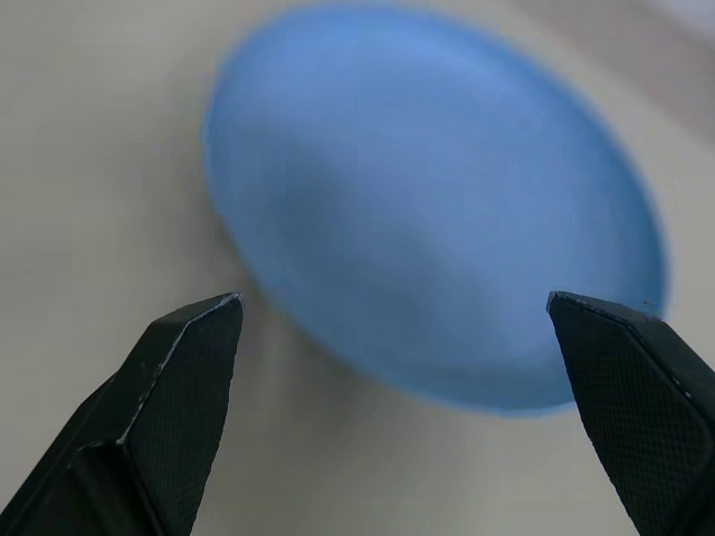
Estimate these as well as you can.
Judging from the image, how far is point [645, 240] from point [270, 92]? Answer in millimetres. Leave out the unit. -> 170
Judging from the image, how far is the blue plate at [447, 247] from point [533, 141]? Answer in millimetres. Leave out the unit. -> 85
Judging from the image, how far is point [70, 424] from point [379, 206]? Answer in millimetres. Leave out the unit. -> 123
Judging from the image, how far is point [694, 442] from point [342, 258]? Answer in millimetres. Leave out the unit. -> 104
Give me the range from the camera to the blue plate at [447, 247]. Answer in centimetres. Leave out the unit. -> 16.5
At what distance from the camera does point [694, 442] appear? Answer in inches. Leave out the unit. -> 2.3
